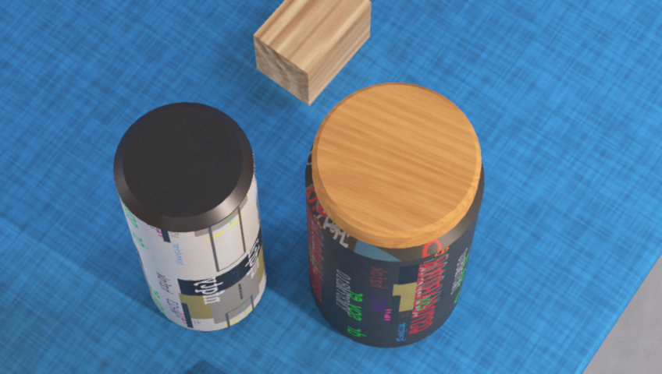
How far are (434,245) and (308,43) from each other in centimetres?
16.4

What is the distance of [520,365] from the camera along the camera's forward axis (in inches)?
28.24

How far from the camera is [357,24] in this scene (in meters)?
0.750

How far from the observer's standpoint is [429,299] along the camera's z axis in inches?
26.13

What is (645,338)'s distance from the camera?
1.695 m

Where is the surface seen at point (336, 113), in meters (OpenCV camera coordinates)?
(0.002, -0.028, 0.610)

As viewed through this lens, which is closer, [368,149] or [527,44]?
[368,149]

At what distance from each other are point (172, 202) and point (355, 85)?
0.618 ft

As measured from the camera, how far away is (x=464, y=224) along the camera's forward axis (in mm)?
613

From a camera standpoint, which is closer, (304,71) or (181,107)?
(181,107)

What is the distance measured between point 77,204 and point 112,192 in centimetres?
1.7

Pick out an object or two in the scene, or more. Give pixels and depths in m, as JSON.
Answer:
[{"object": "block", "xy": [311, 43], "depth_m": 0.739}, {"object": "can", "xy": [193, 213], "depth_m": 0.601}]

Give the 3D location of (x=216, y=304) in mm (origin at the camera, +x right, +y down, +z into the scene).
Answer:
(-48, 49, 686)

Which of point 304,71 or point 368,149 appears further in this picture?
point 304,71

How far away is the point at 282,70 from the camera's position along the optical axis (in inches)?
29.56

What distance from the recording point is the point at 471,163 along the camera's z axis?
0.602 meters

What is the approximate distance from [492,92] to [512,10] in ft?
0.148

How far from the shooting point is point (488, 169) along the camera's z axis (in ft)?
2.470
